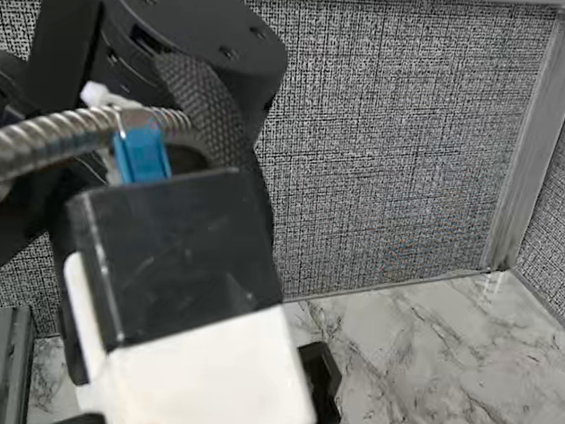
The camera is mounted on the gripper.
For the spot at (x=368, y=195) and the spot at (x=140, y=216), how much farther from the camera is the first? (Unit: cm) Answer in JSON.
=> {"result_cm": 71.4}
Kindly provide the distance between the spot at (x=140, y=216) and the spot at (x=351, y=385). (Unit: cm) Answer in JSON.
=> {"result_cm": 58.6}
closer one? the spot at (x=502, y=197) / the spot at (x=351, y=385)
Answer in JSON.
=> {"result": "spot at (x=351, y=385)"}
